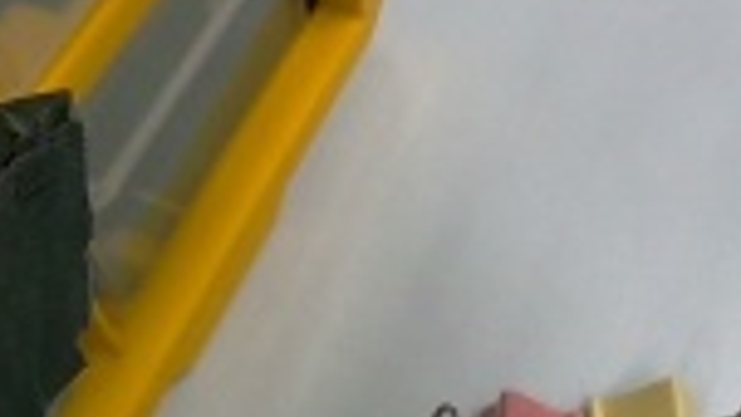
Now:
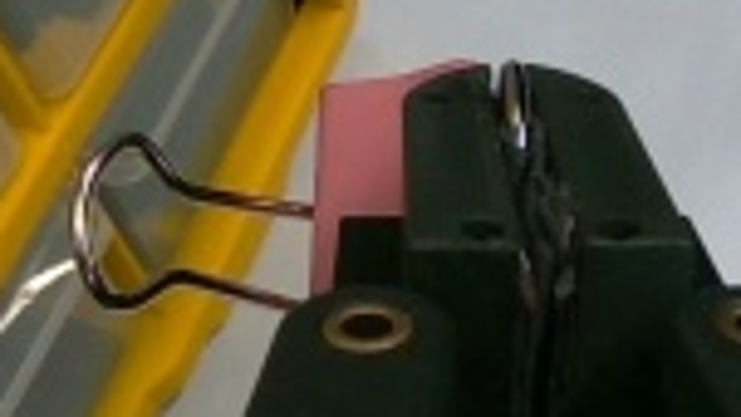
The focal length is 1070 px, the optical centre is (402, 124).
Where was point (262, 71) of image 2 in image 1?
[264, 78]
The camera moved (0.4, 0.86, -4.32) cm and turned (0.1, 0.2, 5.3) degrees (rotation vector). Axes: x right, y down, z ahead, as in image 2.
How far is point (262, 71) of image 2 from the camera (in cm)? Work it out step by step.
Match in image 1: (264, 78)
Lens distortion: small
Corrected for the turn = (264, 78) rotated by (-0.1, -0.2, -5.3) degrees = (257, 93)
Shift in y = 93 - 71 = 22 px
Pixels from centre = 93 - 124 = -31 px
Depth = (focal length * move down - pixels from centre * move ahead) / shift = (1070 * 0.86 - (-31) * (-4.32)) / 22 = (920.2 - 133.92) / 22 = 786.28 / 22 = 35.7 cm
